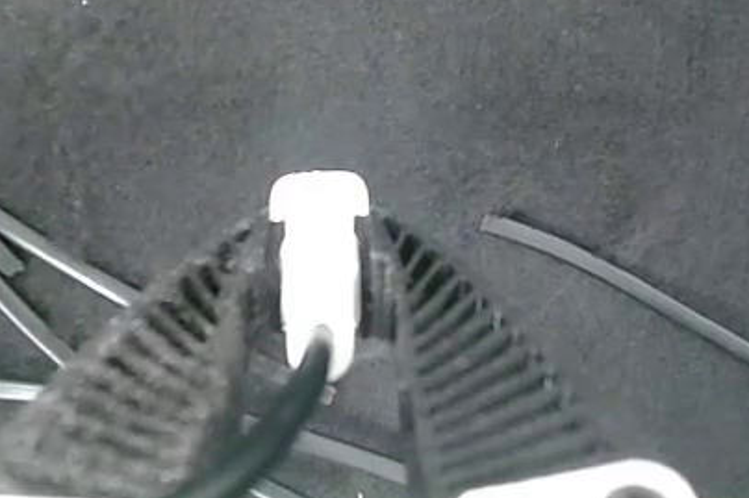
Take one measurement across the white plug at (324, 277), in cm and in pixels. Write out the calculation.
Real size ≈ 1.1 cm
Opposite edges: (280, 277), (360, 277)
Apparent size = 360 − 280 = 80 px
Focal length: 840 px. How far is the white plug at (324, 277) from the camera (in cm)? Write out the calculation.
Depth = focal length × real size ÷ apparent size = 840 × 1.1 ÷ 80 = 11.6 cm
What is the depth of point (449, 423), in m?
0.09
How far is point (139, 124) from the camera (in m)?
0.19
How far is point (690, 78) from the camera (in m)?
0.20
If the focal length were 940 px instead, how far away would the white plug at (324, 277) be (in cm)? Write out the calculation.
Depth = focal length × real size ÷ apparent size = 940 × 1.1 ÷ 80 = 12.9 cm
